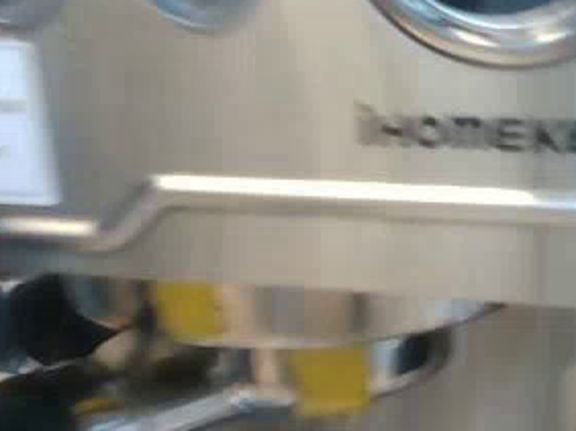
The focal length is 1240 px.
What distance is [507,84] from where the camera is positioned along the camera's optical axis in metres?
0.173

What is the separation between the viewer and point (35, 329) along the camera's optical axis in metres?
0.334

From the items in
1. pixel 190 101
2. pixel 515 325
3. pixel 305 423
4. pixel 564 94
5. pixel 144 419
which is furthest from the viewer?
pixel 305 423

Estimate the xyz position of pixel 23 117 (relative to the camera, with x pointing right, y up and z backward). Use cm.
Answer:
(-4.1, 1.5, -20.1)

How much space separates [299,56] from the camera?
0.183 metres

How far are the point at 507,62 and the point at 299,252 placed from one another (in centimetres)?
4.3

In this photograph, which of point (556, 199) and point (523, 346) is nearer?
point (556, 199)

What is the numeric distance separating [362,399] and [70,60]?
0.313ft

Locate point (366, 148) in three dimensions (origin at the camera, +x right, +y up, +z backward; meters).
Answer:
(0.011, 0.010, -0.183)

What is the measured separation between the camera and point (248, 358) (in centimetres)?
24.7

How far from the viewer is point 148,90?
19.3 cm

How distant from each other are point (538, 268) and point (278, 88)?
0.046 meters

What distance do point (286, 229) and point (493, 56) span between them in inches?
1.61

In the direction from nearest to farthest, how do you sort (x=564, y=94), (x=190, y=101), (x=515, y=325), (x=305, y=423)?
(x=564, y=94), (x=190, y=101), (x=515, y=325), (x=305, y=423)

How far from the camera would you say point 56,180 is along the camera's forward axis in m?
0.202

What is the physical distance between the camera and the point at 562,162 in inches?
6.78

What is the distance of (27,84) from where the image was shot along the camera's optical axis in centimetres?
20.0

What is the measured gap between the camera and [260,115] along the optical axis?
7.38 inches

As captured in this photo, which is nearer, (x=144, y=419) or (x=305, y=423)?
(x=144, y=419)

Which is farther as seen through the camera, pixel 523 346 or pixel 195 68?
pixel 523 346

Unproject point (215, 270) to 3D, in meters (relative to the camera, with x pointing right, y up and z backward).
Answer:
(-0.011, -0.009, -0.196)

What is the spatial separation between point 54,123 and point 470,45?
0.220ft

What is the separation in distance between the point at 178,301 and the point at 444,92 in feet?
0.221
